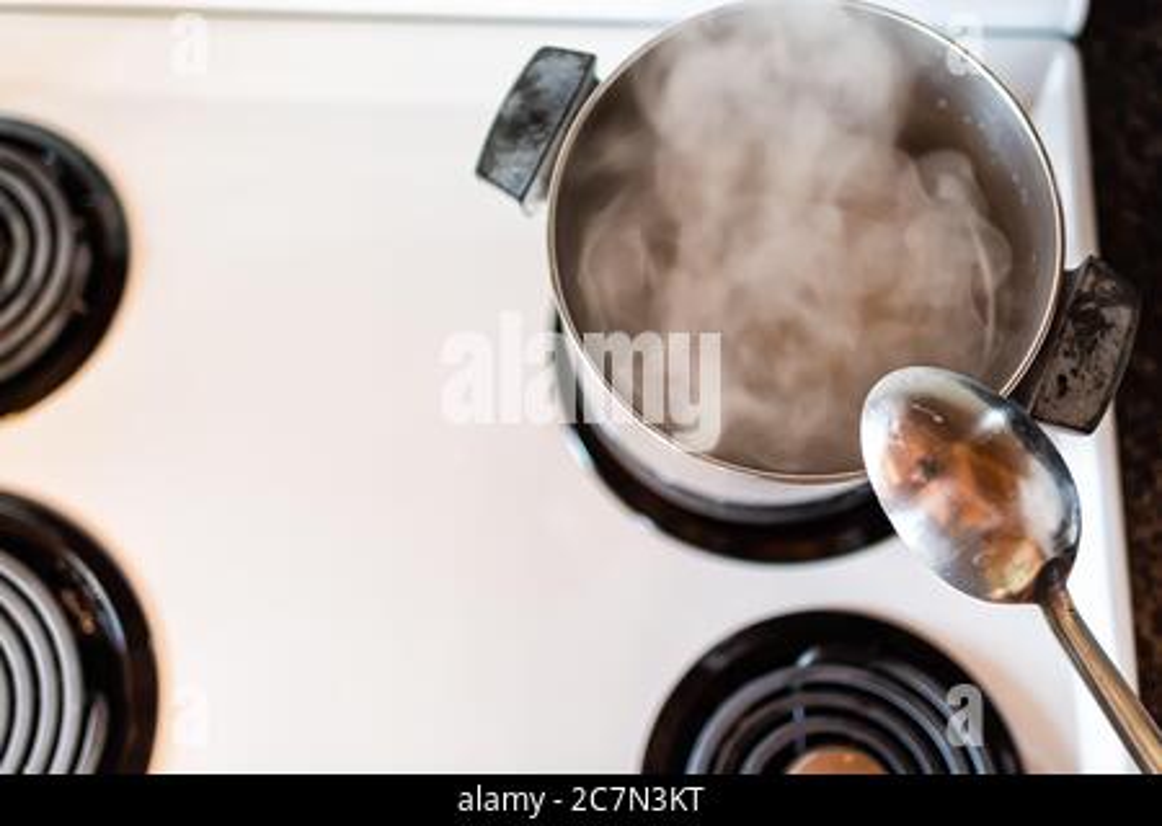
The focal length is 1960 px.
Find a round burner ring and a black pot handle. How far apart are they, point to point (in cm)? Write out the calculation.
Round burner ring: at (825, 705), depth ≈ 88.3 cm
Black pot handle: at (1088, 349), depth ≈ 81.3 cm
Offset in the image plane ≈ 18.8 cm
Depth offset = 88.3 − 81.3 = 7.0 cm
Straight-line distance = √(offset in the image plane² + depth offset²) = √(18.8² + 7.0²) = 20.1 cm
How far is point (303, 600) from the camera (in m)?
0.917
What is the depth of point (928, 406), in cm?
80.3
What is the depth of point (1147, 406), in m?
0.950
